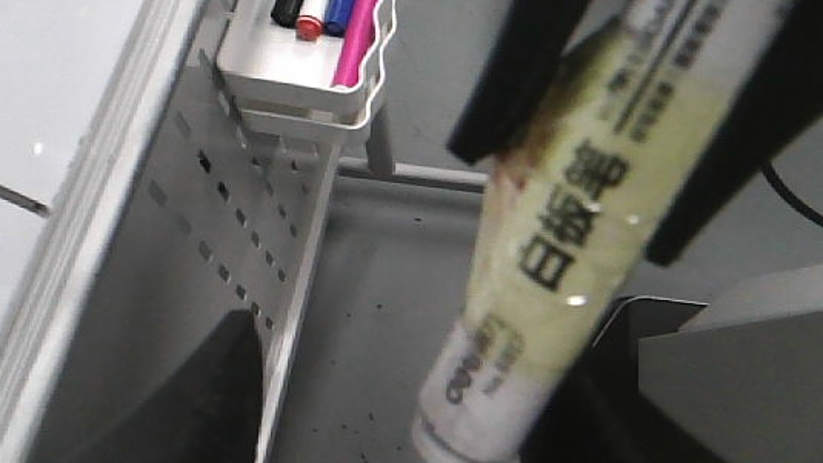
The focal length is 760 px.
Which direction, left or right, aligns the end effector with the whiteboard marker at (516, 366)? Right
